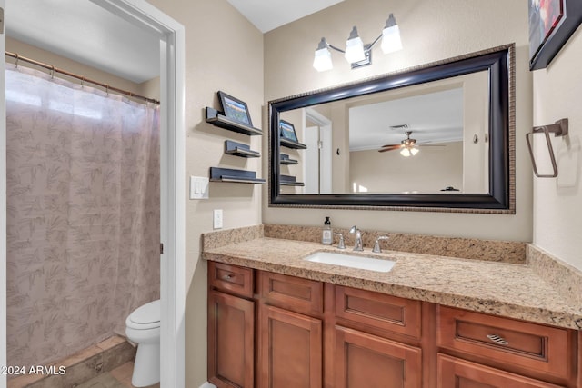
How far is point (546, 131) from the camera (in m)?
0.880
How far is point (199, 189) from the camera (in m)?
1.522
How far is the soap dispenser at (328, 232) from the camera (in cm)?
170.9
